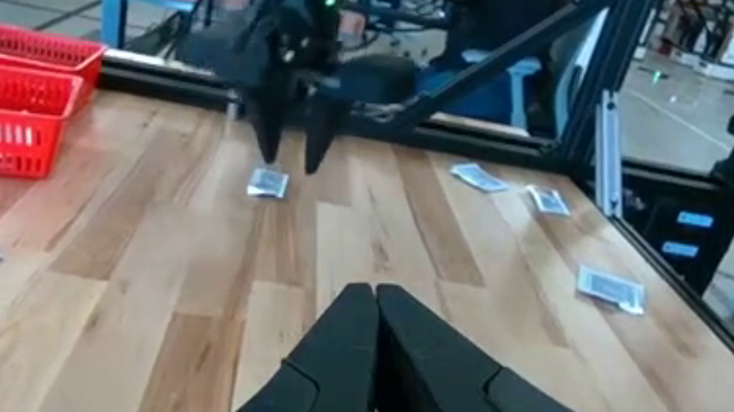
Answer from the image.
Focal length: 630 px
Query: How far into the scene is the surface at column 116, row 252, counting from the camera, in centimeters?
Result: The distance between the lens and the surface at column 116, row 252 is 42.3 cm.
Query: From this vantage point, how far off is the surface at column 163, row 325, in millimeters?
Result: From where the picture was taken, the surface at column 163, row 325 is about 367 mm away.
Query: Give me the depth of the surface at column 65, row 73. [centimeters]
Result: The surface at column 65, row 73 lies at roughly 58.6 cm from the camera.
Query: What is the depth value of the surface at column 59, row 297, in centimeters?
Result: Seen from the camera, the surface at column 59, row 297 lies at a depth of 36.5 cm.
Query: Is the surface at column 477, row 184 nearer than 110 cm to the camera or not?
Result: yes
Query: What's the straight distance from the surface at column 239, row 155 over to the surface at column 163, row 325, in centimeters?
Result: The segment joining the surface at column 239, row 155 and the surface at column 163, row 325 has a length of 29.5 cm.
